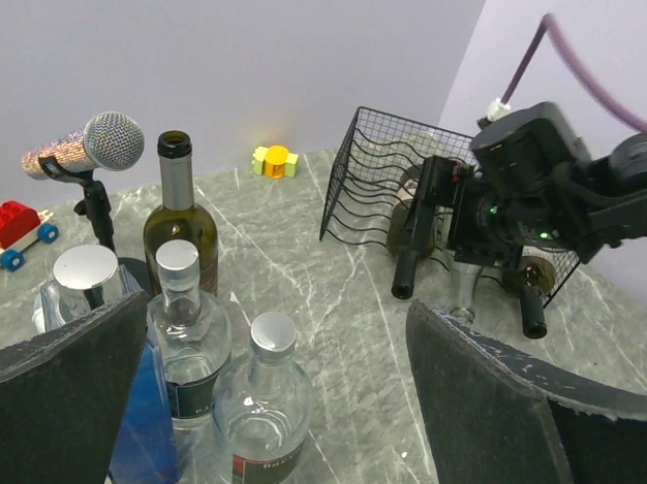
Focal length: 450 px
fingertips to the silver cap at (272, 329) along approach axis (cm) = 7.5
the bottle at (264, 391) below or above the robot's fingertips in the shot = below
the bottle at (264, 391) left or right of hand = left
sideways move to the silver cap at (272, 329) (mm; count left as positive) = 10
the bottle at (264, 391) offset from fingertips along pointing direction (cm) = 5.5
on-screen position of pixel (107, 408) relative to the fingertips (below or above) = below
